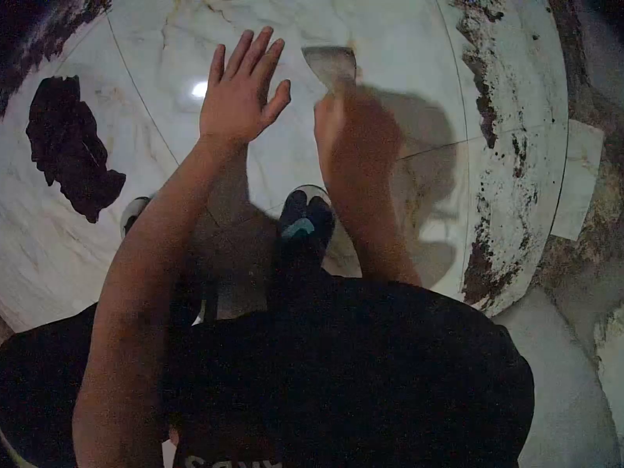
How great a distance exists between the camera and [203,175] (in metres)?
0.332

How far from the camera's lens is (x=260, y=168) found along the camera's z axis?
1.214 ft

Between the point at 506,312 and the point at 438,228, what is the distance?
0.772 m

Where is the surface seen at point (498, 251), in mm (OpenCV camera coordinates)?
(569, 38, 570)

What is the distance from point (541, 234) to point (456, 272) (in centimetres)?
43.5

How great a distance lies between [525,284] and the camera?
28.44 inches

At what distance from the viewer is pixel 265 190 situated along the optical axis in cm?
38.8

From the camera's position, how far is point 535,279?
2.365 ft

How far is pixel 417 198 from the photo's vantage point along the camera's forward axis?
43.1 centimetres

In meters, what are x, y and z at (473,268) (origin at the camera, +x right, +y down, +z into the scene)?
(0.478, 0.090, 0.590)

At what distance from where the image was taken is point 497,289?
2.262ft

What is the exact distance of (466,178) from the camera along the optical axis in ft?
1.387

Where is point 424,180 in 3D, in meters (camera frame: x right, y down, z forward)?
(0.209, -0.105, 0.410)

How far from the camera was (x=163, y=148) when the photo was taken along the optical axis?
0.306m
